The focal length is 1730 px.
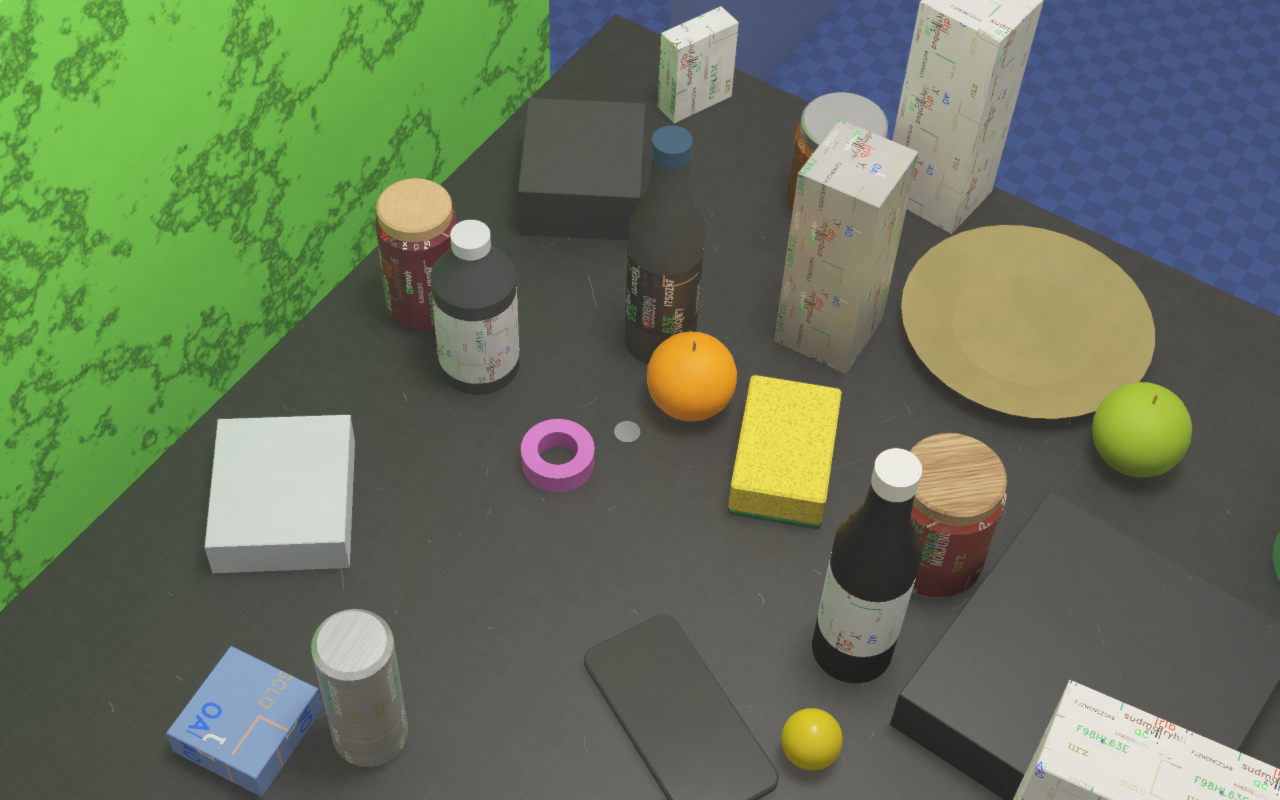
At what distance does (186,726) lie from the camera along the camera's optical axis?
119.5 cm

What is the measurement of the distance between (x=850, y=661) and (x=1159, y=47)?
6.641 ft

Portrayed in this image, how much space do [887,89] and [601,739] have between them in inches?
73.06

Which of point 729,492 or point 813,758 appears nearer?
point 813,758

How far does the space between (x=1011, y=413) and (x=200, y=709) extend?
66.8cm

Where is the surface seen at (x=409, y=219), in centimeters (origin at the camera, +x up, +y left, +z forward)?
(14.2, 18.2, 136.4)

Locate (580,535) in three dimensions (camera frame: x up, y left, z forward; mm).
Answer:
(-105, 46, 1336)

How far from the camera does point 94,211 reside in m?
1.304

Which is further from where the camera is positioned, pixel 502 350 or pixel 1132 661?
pixel 502 350

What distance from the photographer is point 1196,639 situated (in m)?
1.241

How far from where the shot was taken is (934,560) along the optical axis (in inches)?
49.77

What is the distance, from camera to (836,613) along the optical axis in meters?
1.206

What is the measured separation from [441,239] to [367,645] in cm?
38.5

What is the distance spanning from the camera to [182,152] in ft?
4.472

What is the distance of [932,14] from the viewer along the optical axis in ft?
4.569

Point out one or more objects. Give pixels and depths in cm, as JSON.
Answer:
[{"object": "bottle", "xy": [870, 575], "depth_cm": 115.3}]

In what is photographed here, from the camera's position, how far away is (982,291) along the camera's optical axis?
58.91 inches

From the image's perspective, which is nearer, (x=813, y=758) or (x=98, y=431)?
(x=813, y=758)
